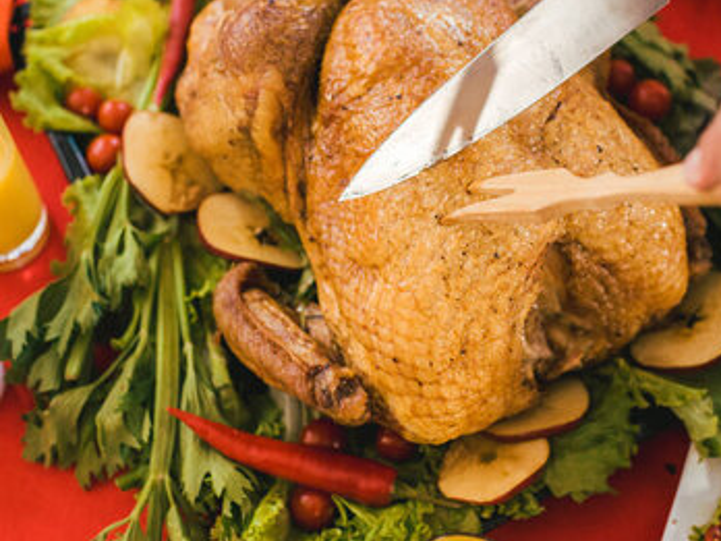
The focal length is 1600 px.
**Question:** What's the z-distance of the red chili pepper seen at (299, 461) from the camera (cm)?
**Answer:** ~86.5 centimeters

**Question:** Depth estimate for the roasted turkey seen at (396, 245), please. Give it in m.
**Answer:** ~0.828 meters

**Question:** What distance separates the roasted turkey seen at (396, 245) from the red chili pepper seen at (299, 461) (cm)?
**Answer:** ~13.6 centimeters

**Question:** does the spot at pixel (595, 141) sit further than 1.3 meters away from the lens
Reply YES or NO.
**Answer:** NO

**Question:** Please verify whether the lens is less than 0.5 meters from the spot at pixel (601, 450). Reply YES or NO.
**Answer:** NO

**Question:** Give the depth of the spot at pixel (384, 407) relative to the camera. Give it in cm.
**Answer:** ~85.2 centimeters

